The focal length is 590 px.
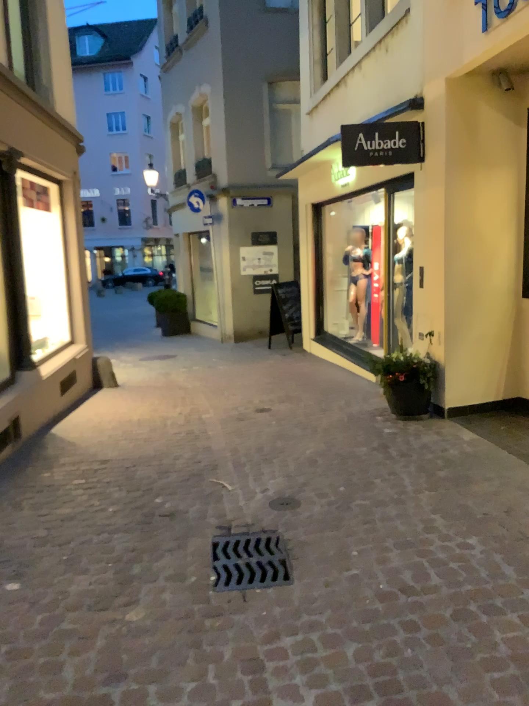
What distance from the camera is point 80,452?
468cm

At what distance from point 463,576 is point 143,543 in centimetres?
158

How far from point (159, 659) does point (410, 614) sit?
3.21 feet

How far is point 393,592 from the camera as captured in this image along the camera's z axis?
2498 mm

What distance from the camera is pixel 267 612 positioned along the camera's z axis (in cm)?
243

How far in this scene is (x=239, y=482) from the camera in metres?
3.96

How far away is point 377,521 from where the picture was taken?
322 cm

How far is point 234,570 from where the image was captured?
2.82 metres

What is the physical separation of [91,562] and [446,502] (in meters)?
1.97

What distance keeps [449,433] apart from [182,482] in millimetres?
2165

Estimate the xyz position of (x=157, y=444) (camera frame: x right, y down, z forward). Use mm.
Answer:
(-879, 816, 4883)

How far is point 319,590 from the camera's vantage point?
2.58 meters

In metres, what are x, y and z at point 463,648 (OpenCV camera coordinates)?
(0.71, 1.08, 2.11)

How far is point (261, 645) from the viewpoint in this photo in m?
2.20

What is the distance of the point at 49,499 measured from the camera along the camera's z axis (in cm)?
371

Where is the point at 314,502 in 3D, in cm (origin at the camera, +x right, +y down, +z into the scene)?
(31, 94, 356)
